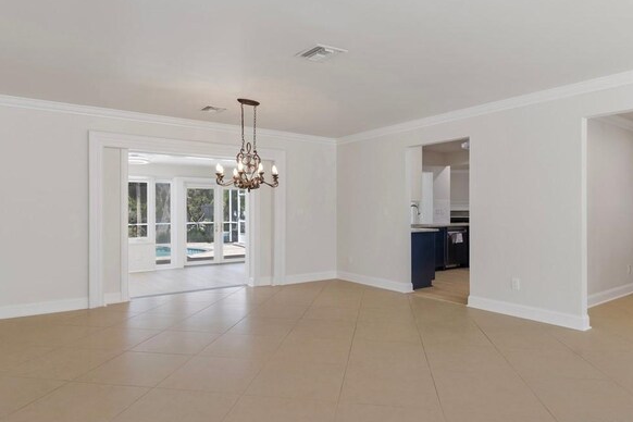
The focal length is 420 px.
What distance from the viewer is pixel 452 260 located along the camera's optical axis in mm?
8626

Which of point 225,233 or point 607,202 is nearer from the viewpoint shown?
point 607,202

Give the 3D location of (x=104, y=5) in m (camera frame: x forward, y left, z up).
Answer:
(2.60, 1.31, 1.27)

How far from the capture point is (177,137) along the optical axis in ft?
19.3

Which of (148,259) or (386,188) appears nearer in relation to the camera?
(386,188)

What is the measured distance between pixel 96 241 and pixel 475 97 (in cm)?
485

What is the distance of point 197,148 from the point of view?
605 cm

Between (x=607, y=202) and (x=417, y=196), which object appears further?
(x=417, y=196)

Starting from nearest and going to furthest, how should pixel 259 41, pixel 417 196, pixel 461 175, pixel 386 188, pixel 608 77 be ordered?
pixel 259 41, pixel 608 77, pixel 386 188, pixel 417 196, pixel 461 175

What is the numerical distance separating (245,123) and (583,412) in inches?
203

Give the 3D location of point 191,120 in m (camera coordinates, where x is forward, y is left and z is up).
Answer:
(5.92, 1.75, 1.28)

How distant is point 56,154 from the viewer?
5021 mm

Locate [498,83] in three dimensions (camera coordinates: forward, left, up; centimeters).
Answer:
(423, -182, 128)

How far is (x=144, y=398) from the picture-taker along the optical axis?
277cm

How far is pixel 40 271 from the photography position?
16.2ft

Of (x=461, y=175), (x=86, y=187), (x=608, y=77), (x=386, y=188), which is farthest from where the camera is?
(x=461, y=175)

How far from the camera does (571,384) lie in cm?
298

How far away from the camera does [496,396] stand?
280cm

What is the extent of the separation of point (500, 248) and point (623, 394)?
7.56ft

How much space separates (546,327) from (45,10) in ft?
16.6

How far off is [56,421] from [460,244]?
7.76 m

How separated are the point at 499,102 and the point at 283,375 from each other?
12.6 feet

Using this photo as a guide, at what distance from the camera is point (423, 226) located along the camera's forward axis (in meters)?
8.39
